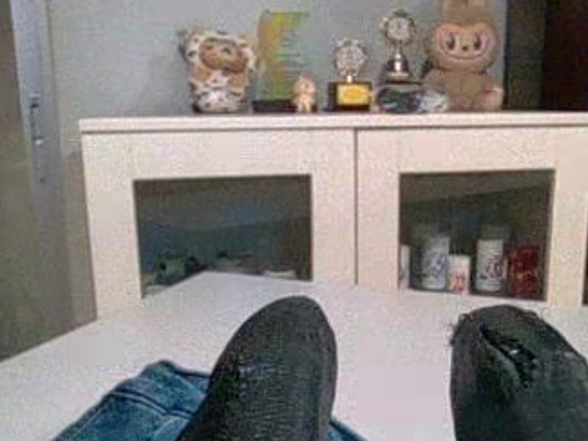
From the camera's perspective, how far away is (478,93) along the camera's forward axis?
4.441 ft

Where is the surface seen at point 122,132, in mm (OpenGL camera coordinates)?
(-225, 114, -994)

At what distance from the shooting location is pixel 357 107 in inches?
51.01

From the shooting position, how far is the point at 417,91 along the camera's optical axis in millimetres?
1084

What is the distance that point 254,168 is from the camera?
1.03 m

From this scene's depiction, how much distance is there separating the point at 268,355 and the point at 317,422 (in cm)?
1.1

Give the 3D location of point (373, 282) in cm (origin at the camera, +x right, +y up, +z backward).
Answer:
(11.8, -9.3, -107.7)

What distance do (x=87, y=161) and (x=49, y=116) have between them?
0.40 m

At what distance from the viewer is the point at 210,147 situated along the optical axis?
1014mm

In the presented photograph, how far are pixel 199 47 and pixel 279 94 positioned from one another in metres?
0.16

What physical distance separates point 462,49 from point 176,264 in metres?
0.66

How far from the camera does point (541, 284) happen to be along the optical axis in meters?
1.13

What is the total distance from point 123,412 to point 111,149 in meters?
0.67

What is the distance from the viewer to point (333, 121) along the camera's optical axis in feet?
3.41

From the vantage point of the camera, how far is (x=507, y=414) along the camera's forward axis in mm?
73

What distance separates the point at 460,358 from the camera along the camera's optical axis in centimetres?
9.2

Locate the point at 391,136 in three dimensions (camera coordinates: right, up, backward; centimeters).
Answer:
(14.0, 11.8, -105.0)
